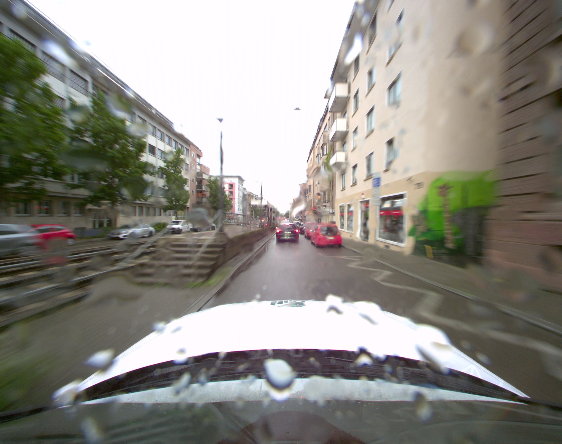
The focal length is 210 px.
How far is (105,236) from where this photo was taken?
1925 centimetres

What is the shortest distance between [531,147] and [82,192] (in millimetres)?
31050

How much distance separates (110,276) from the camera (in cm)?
593

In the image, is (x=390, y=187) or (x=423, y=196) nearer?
(x=423, y=196)

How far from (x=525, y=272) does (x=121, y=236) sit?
78.1 ft

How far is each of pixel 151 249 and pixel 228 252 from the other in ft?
22.4

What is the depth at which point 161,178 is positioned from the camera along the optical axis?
3522 centimetres

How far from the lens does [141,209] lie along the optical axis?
102ft

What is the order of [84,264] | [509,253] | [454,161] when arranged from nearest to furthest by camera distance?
[509,253], [84,264], [454,161]

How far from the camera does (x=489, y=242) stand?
222 inches

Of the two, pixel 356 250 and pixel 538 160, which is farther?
pixel 356 250

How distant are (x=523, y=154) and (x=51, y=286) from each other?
38.9 ft

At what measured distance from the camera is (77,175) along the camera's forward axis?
16982mm

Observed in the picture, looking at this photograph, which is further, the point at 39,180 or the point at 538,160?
the point at 39,180

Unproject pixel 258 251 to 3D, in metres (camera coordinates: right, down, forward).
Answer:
(-1.40, 1.61, 11.16)

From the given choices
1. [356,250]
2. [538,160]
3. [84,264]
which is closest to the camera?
[538,160]

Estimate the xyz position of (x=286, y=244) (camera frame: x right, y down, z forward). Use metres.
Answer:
(0.11, 1.70, 15.07)

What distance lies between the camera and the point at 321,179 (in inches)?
1183

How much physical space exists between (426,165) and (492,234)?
396 centimetres

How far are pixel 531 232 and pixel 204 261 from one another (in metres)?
7.86

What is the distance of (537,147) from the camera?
4.66m

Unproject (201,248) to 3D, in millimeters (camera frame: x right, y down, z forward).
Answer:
(-2560, 849, 6469)

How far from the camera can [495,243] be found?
5483 mm
